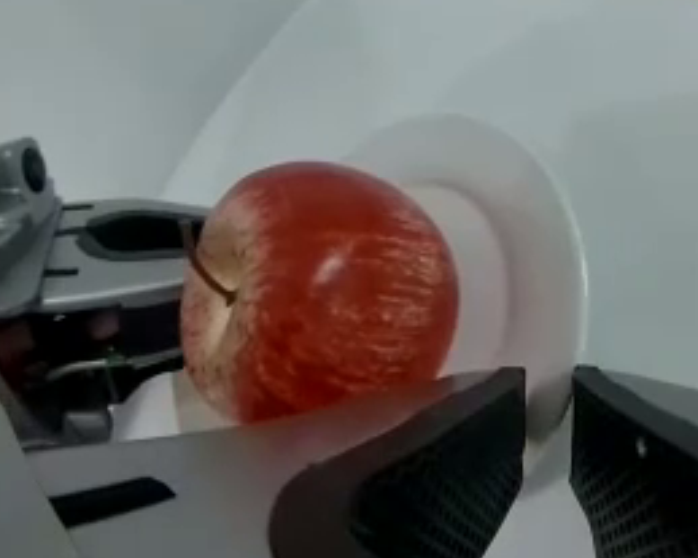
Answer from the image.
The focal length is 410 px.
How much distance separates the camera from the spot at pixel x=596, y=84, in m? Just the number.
0.123
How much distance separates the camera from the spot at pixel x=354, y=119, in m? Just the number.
0.244
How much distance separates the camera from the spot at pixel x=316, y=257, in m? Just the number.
0.119
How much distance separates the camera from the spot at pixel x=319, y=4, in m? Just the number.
0.383
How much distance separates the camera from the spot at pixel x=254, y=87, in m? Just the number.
0.415
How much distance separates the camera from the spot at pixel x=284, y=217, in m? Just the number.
0.124
